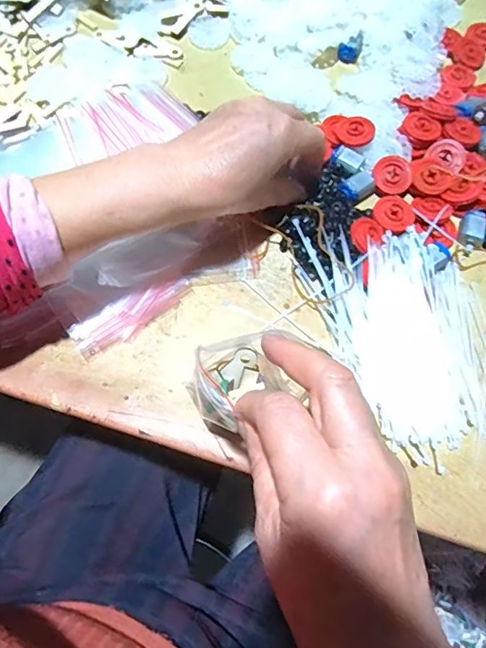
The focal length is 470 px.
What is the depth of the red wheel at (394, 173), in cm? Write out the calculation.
Endpoints: (391, 155), (391, 195)
Real size ≈ 3.4 cm
Size in the image = 195 - 155 = 40 px
Depth = focal length × real size / size in the image = 470 × 3.4 / 40 = 40.0 cm
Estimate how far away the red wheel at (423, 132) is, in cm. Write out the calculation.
Endpoints: (404, 117), (440, 138)
Real size ≈ 3.5 cm
Size in the image = √((440 - 404)² + (138 - 117)²) = 42 px
Depth = focal length × real size / size in the image = 470 × 3.5 / 42 = 39.2 cm
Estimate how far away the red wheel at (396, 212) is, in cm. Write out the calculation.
Endpoints: (379, 199), (406, 229)
Real size ≈ 3.3 cm
Size in the image = √((406 - 379)² + (229 - 199)²) = 40 px
Depth = focal length × real size / size in the image = 470 × 3.3 / 40 = 38.8 cm
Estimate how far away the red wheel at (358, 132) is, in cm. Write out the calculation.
Endpoints: (336, 132), (375, 132)
Real size ≈ 3.3 cm
Size in the image = 375 - 336 = 39 px
Depth = focal length × real size / size in the image = 470 × 3.3 / 39 = 39.8 cm
